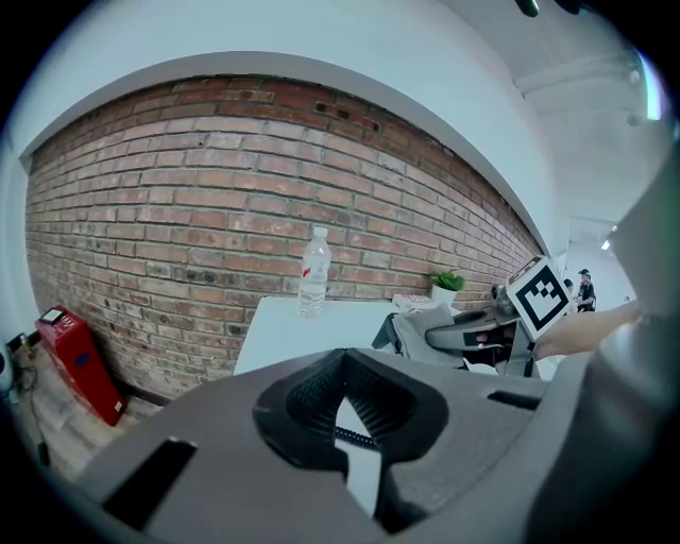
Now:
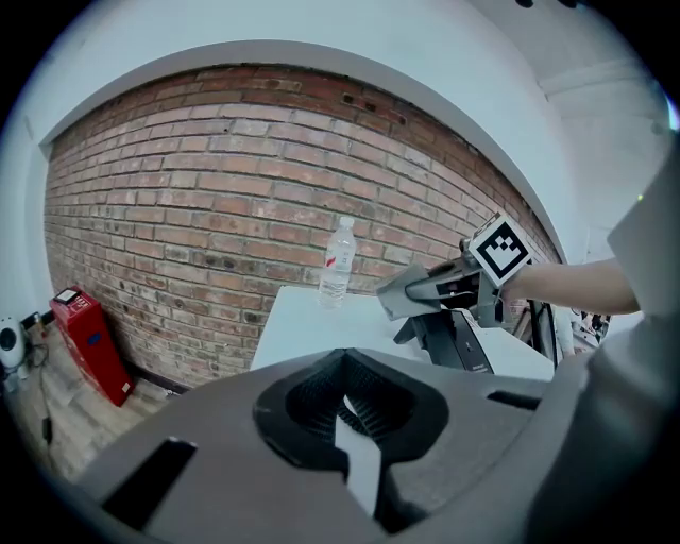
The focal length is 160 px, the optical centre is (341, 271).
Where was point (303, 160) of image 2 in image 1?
[277, 172]
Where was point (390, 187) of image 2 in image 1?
[365, 194]
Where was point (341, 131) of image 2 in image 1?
[314, 140]
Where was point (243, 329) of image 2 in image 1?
[228, 342]
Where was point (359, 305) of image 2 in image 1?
[340, 311]
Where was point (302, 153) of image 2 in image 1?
[276, 164]
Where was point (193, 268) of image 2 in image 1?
[175, 283]
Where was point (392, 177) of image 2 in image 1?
[366, 184]
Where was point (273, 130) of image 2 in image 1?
[247, 142]
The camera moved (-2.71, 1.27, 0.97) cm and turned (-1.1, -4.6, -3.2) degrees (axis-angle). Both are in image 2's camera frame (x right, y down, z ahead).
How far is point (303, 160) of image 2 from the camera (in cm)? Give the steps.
In image 1: (277, 172)
Lens distortion: too large to triangulate
Depth by eye ≈ 40.0 cm
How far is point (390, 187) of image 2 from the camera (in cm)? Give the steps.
In image 1: (365, 194)
Lens distortion: too large to triangulate
Depth by eye ≈ 46.9 cm
